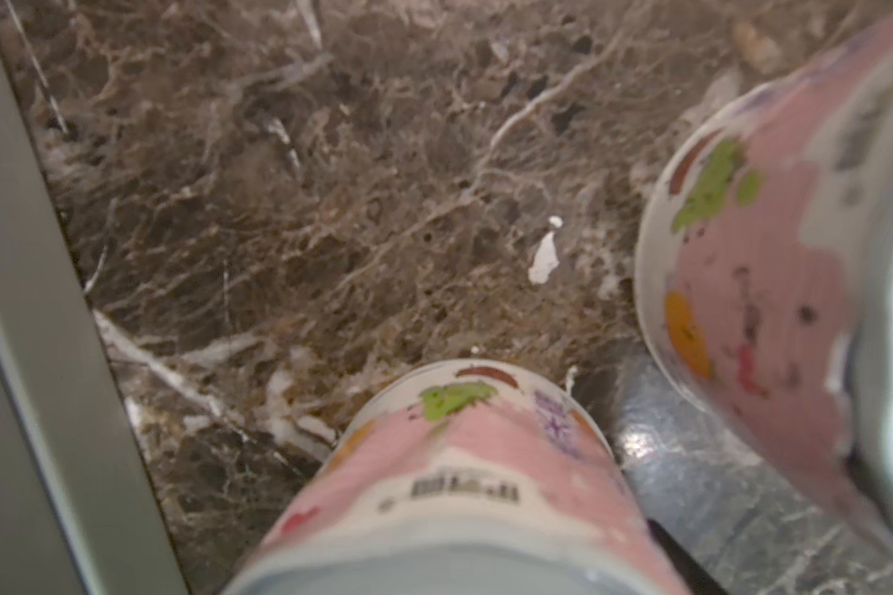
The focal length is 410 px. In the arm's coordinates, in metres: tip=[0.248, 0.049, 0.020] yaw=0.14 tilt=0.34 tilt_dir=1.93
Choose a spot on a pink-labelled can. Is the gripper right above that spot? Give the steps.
Pink-labelled can: at (847, 282)
Where the gripper would land: (468, 512)
Gap right in the image ~ 0.040 m
Gap up in the image ~ 0.060 m
Image right, in the arm's axes = (cos(yaw), sin(yaw)) = (cos(0.14), sin(0.14)) = (0.990, 0.140)
Image up, in the arm's axes = (-sin(yaw), cos(yaw)) = (-0.140, 0.990)
Move = gap right * image right + gap up * image up = 0.040 * (0.990, 0.140) + 0.060 * (-0.140, 0.990) = (0.031, 0.065) m
Goal = tip + move = (0.248, 0.049) + (0.031, 0.065) = (0.279, 0.114) m
Length of the move = sqrt(0.031**2 + 0.065**2) = 0.072 m
Lined up (within 0.02 m)? 0.072 >= 0.02, so no
